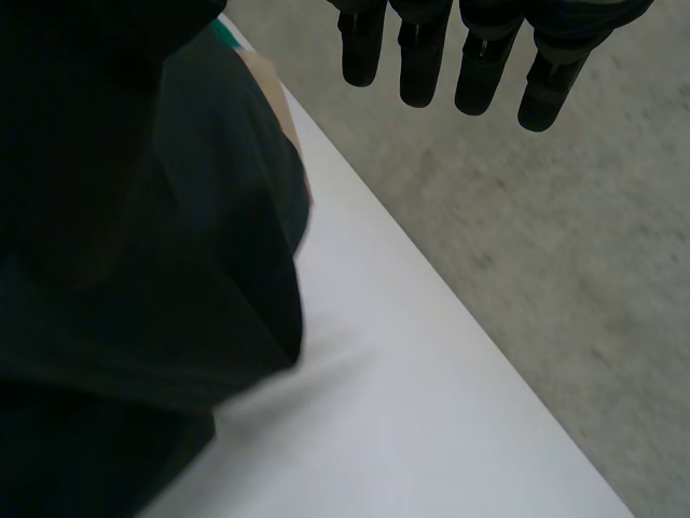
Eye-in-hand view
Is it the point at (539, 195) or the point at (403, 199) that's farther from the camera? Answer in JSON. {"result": "point at (403, 199)"}
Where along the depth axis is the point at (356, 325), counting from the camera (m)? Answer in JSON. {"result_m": 0.428}
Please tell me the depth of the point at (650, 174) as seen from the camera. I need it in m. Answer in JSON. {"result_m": 0.553}
